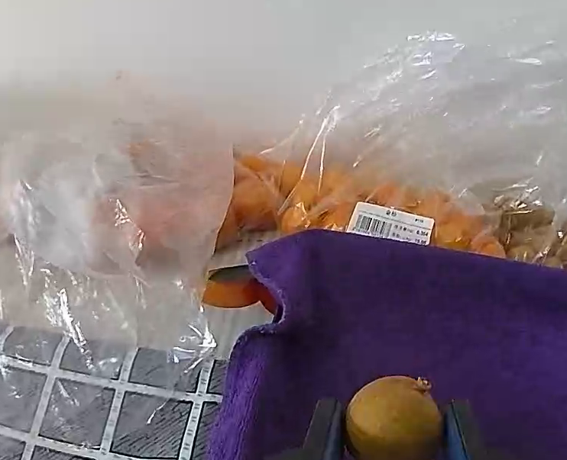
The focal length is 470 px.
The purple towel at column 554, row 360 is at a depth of 24.1 centimeters.
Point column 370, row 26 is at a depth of 34.8 centimeters.
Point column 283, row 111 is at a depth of 38.7 centimeters.
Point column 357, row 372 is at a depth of 23.7 centimeters.
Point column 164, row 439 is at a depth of 20.2 centimeters.
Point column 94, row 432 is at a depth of 20.3 centimeters.
